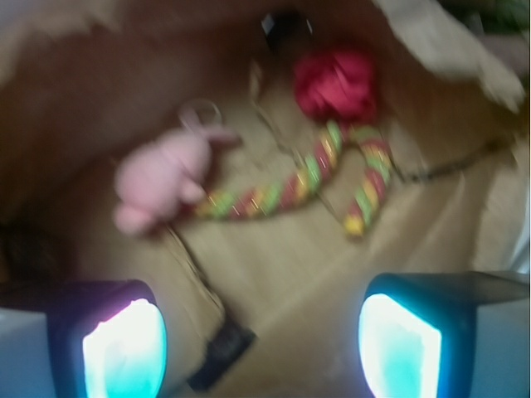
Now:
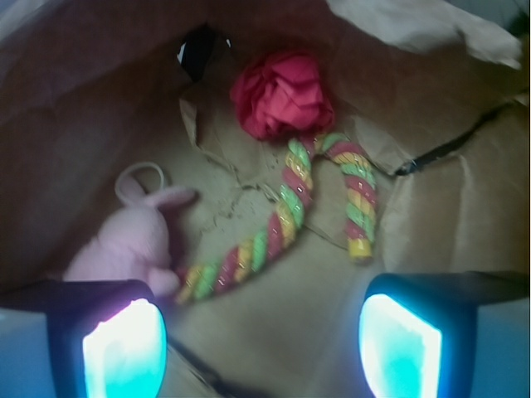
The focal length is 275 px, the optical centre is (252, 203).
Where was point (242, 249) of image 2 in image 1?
[258, 189]
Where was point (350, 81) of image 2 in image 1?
[397, 87]
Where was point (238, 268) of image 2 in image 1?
[250, 202]
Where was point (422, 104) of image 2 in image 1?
[446, 123]
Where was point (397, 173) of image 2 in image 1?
[411, 178]
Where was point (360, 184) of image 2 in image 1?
[376, 177]
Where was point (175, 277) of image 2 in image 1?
[204, 193]
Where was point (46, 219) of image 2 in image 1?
[123, 119]
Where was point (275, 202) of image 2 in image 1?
[298, 166]
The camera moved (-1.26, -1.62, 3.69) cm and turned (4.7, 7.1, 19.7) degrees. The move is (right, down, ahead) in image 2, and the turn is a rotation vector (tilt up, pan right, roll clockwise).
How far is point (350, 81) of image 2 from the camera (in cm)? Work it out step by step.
In image 1: (397, 87)
Lens distortion: too large to triangulate
Estimated depth: about 16.2 cm
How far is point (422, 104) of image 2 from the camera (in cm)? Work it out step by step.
In image 1: (446, 123)
Lens distortion: too large to triangulate
Estimated depth: about 13.6 cm
